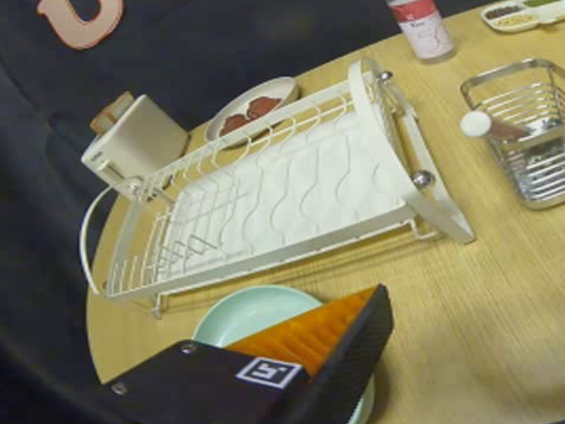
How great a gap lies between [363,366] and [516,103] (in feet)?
1.143

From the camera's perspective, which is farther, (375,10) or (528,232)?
(375,10)

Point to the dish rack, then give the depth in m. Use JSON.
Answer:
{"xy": [275, 193], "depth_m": 0.468}

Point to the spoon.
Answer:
(489, 126)

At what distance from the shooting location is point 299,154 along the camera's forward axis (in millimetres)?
499

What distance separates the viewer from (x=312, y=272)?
34.9 centimetres

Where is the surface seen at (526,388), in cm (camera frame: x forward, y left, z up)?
(17.7, -12.4, -12.7)

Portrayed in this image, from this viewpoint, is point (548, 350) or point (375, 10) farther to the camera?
point (375, 10)

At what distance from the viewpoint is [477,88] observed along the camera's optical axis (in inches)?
14.96

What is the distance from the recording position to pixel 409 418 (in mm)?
213

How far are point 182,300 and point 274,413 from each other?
397 mm

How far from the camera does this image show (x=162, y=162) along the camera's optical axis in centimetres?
74.0

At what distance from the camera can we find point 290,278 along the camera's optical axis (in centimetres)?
36.1

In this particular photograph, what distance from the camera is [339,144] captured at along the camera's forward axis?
17.99 inches

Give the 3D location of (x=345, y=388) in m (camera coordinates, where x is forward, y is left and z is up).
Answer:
(0.103, -0.012, -0.058)

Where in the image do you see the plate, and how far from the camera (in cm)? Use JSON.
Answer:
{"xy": [255, 312], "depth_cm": 33.8}

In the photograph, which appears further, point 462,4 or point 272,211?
point 462,4

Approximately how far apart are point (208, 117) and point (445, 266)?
800 millimetres

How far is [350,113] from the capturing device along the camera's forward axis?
1.630ft

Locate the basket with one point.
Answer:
(542, 133)

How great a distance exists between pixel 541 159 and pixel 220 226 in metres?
0.381
